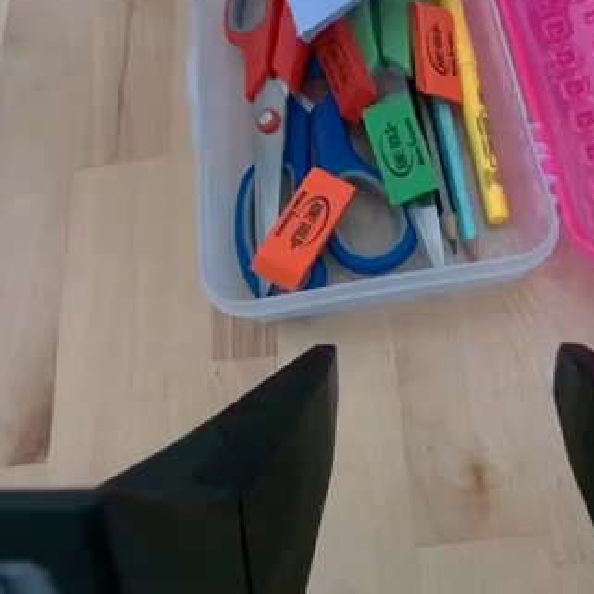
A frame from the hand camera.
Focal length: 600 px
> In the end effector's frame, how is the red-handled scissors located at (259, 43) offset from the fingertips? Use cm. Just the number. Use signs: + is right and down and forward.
(-6.9, -5.4, 19.3)
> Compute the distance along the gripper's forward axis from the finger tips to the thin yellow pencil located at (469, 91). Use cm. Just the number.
17.6
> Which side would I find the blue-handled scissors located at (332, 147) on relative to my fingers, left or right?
left
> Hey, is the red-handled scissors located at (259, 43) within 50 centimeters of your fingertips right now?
yes
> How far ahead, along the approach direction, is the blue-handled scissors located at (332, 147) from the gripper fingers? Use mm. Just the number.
159
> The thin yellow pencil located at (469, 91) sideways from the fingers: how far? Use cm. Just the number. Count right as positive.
2.5
